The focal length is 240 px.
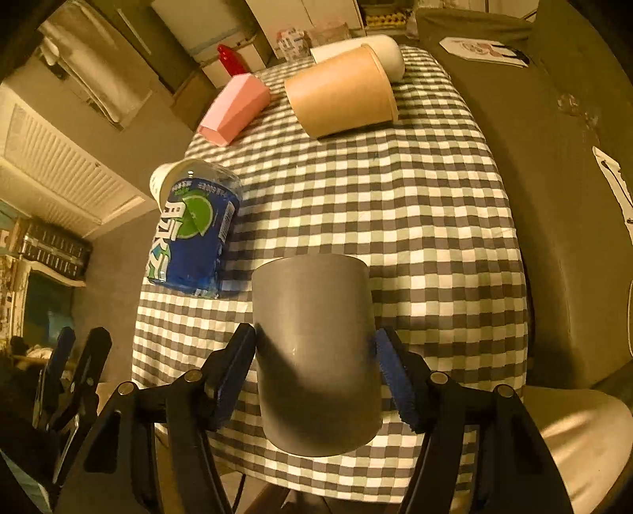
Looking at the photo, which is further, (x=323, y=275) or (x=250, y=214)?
(x=250, y=214)

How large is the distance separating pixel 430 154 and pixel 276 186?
151mm

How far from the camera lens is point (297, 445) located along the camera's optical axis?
8.7 cm

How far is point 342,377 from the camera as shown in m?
0.09

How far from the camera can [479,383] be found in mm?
123

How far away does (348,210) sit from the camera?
0.20m

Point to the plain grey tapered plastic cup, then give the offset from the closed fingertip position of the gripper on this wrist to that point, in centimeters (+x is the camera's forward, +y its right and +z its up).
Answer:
[317,352], offset (-3.3, -0.1, 0.0)

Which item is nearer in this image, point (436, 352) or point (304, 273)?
point (304, 273)

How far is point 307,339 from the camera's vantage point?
9.9 centimetres

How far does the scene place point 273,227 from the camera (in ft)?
0.70

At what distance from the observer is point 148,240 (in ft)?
3.58

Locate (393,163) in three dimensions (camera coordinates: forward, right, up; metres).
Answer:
(0.197, 0.068, 0.091)

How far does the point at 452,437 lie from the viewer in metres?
0.05

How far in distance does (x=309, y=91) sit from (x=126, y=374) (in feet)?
4.68

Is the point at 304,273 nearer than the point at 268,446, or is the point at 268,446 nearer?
the point at 304,273

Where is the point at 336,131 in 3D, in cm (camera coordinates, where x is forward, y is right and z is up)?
(21.3, 1.9, 13.1)

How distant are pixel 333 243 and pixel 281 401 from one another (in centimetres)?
12.7

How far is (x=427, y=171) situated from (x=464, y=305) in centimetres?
11.6
